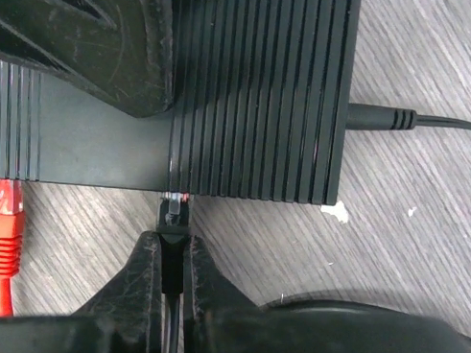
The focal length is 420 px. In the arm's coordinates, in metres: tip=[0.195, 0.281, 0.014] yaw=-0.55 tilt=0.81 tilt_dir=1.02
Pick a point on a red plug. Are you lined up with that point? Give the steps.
Red plug: at (1, 217)
Spot straight below the gripper: (175, 243)
Offset right in the image ≈ -0.055 m
Offset up in the image ≈ 0.012 m
Image right, in the arm's axes = (cos(yaw), sin(yaw)) = (cos(-0.55), sin(-0.55)) = (0.853, -0.523)
Image up, in the arm's axes = (-sin(yaw), cos(yaw)) = (0.523, 0.853)
Move = offset right · image right + offset up · image up = -0.055 · (0.853, -0.523) + 0.012 · (0.523, 0.853) = (-0.041, 0.039) m
Goal = tip + move = (0.195, 0.281) + (-0.041, 0.039) = (0.154, 0.320) m
Distance to move = √((-0.041)² + 0.039²) = 0.057 m
Lined up (within 0.02 m)? 0.057 ≥ 0.02, so no
